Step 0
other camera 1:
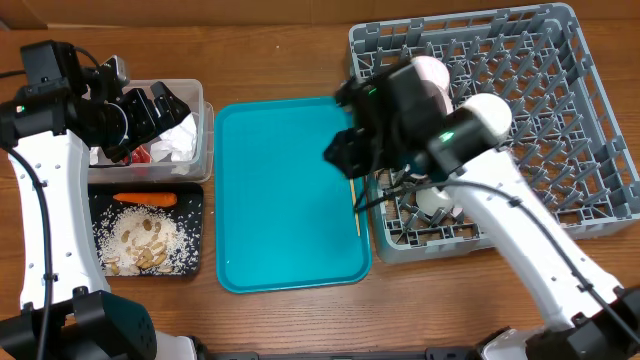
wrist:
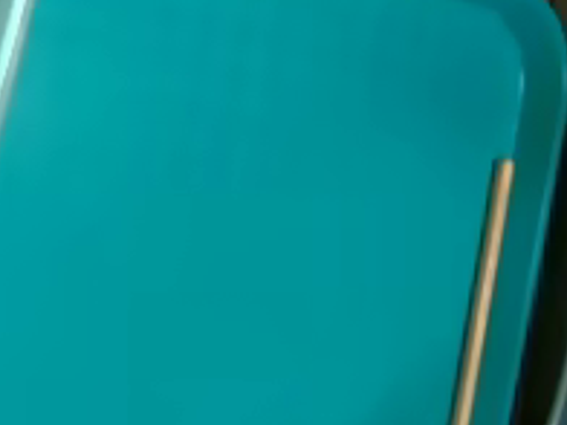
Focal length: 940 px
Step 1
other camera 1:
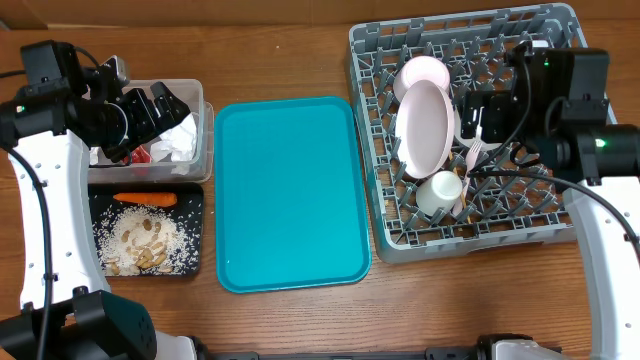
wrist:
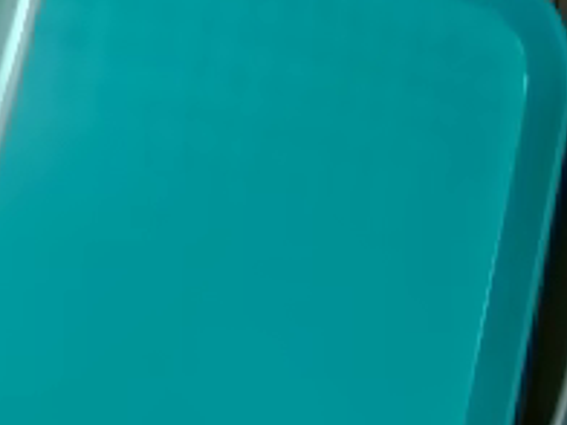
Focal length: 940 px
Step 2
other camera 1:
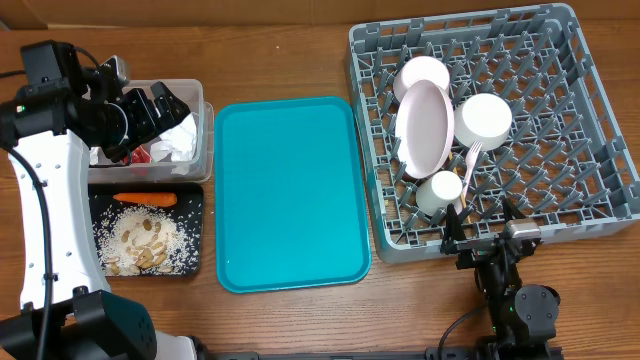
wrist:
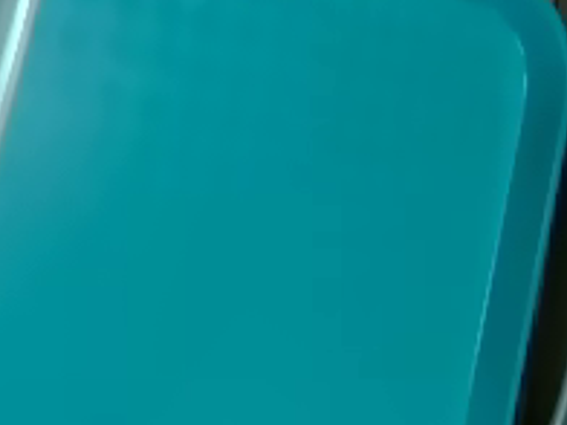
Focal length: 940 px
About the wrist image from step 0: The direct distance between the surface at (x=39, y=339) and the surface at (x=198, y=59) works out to 0.121 metres.
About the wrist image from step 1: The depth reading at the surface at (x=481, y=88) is 0.448 metres.
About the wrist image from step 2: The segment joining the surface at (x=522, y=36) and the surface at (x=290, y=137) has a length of 0.137 metres.
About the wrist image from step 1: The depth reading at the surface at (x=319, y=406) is 0.411 metres.
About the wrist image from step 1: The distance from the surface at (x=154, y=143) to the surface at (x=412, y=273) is 0.145 metres.
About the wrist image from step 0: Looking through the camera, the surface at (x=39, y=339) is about 0.330 metres away.
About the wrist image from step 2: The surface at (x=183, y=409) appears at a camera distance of 0.370 metres.
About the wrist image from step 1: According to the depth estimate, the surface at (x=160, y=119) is 0.349 metres from the camera.
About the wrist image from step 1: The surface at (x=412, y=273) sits 0.435 metres from the camera.
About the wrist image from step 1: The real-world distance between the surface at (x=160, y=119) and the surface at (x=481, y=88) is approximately 0.169 metres.
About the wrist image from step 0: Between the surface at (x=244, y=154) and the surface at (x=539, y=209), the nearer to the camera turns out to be the surface at (x=244, y=154).
